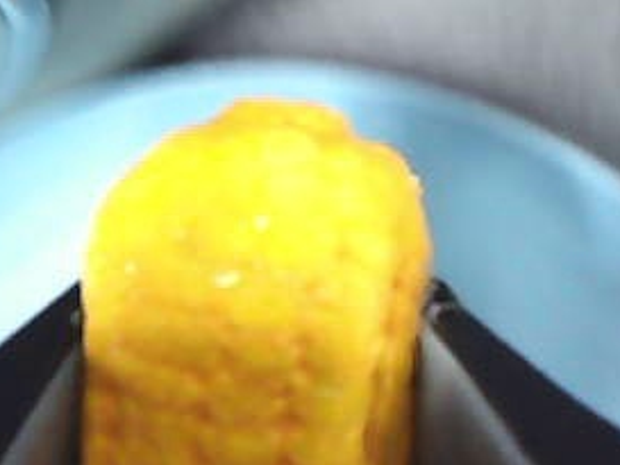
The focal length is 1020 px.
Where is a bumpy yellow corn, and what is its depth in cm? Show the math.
Location: (257, 271)
Edge pixels: (87, 371), (410, 386)
Span in the image = √((410 − 87)² + (386 − 371)²) = 323 px
Physical span ≈ 3.3 cm
Distance from the camera = focal length × physical span ÷ span in the image = 1020 × 3.3 ÷ 323 = 10.4 cm
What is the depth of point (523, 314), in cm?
12.4
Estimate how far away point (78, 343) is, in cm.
10.0
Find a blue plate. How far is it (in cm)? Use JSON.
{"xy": [555, 248], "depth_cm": 16.1}
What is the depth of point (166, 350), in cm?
9.7
